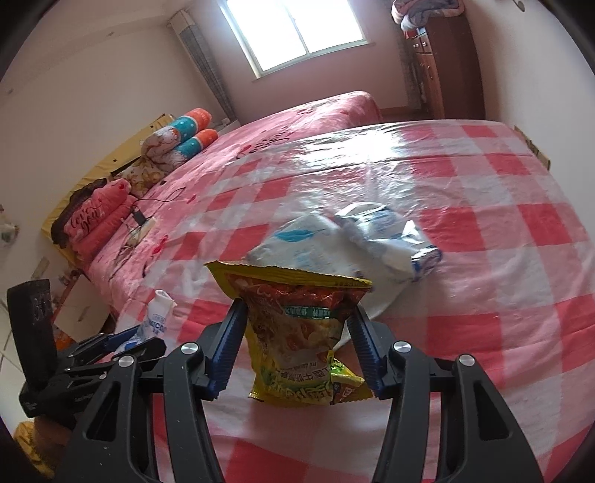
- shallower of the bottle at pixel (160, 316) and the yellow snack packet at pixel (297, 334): the yellow snack packet
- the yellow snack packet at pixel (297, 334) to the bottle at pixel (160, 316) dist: 15 cm
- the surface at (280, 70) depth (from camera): 211 cm
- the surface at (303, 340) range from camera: 10 cm
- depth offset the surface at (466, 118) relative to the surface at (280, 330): 90 cm
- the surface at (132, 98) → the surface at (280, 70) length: 177 cm
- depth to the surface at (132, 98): 164 cm
